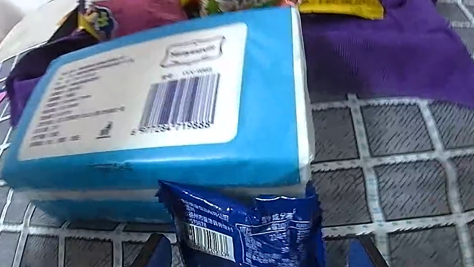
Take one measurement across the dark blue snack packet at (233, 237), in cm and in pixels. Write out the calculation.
Actual span ≈ 5.1 cm
Opposite edges: (177, 236), (321, 239)
Apparent span = √((321 − 177)² + (239 − 236)²) = 144 px
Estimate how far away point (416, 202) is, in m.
0.130
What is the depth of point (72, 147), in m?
0.109
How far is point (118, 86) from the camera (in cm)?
12.1
